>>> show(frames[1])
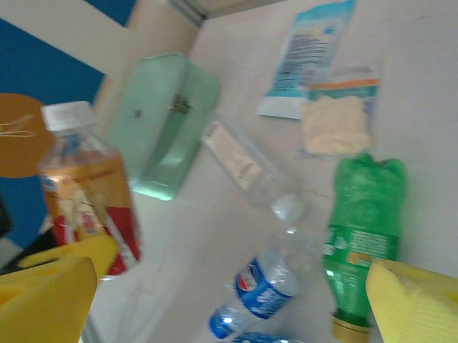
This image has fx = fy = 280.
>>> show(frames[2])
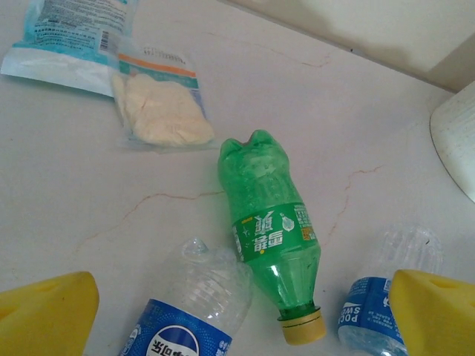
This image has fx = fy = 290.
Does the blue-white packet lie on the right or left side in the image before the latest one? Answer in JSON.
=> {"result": "right"}
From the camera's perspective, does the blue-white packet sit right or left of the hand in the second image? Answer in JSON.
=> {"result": "left"}
